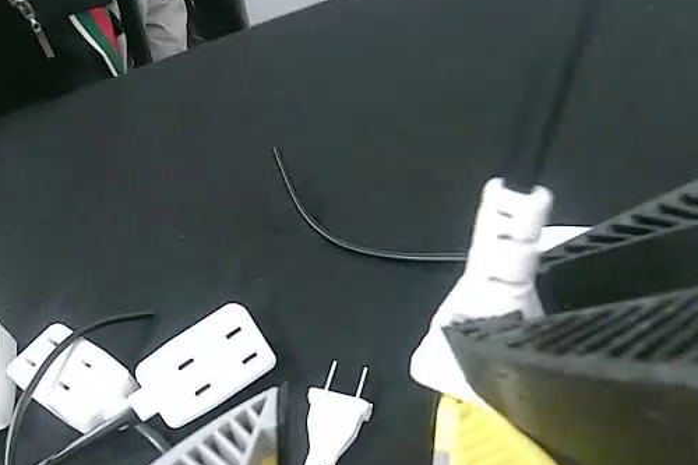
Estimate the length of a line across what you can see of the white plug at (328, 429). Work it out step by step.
Real size ≈ 1.9 cm
Opposite edges: (307, 427), (358, 433)
Size in pixels = √((358 − 307)² + (433 − 427)²) = 51 px
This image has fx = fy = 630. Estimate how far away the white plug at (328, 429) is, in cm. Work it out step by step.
Depth = focal length × real size ÷ size in pixels = 630 × 1.9 ÷ 51 = 23.5 cm
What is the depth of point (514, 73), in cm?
37.5
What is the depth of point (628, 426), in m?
0.08
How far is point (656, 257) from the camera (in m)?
0.11
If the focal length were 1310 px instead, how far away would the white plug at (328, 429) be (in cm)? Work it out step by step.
Depth = focal length × real size ÷ size in pixels = 1310 × 1.9 ÷ 51 = 48.8 cm
